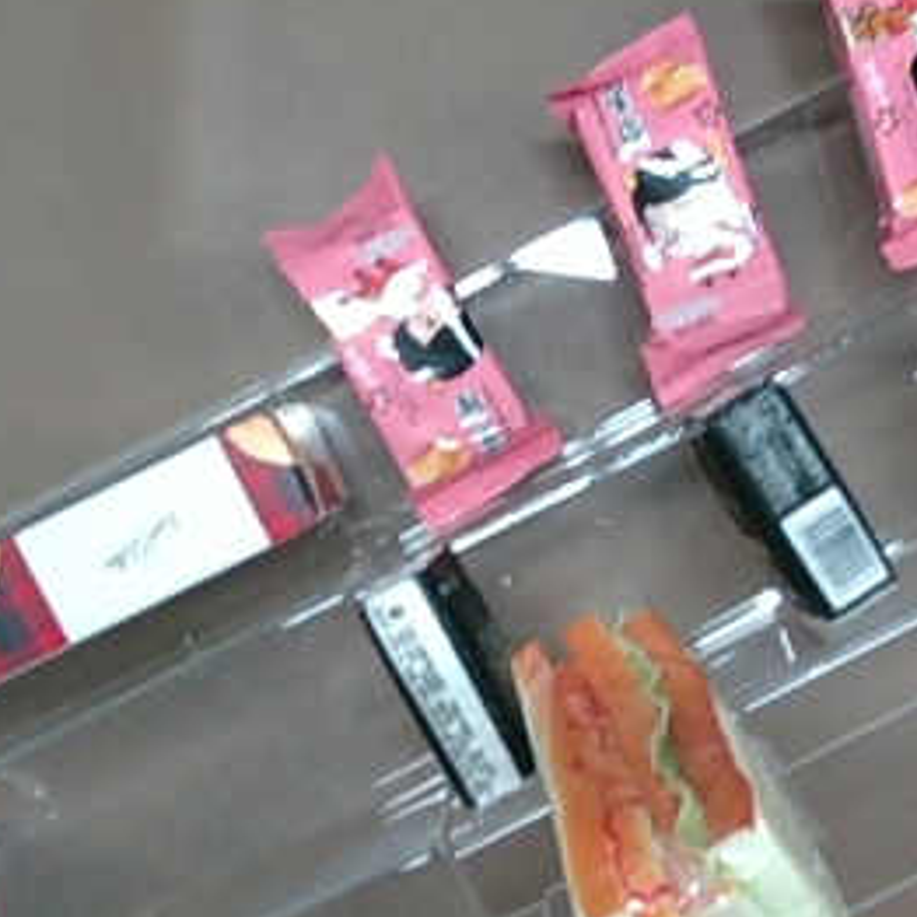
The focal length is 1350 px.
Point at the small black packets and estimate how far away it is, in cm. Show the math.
Pixel: (792, 498)
Opposite edges: (729, 401), (856, 607)
Size in the image = √((856 − 729)² + (607 − 401)²) = 242 px
Physical size ≈ 7.3 cm
Depth = focal length × physical size / size in the image = 1350 × 7.3 / 242 = 40.7 cm
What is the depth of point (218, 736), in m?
0.55
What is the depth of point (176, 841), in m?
0.56
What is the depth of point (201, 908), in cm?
55.8
